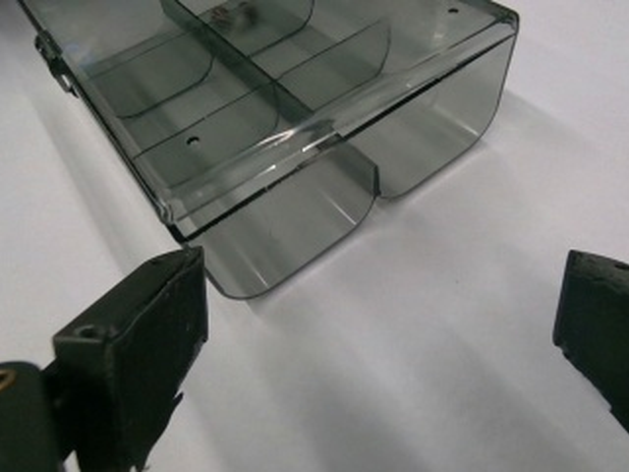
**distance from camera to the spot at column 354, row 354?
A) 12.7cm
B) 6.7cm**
A

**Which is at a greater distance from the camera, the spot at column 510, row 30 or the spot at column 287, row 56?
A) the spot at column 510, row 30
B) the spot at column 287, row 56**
B

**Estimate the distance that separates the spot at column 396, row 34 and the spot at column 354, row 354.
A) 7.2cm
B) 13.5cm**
B

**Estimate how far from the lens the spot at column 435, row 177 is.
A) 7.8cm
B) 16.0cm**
B

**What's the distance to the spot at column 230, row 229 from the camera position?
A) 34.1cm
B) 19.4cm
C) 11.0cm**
C

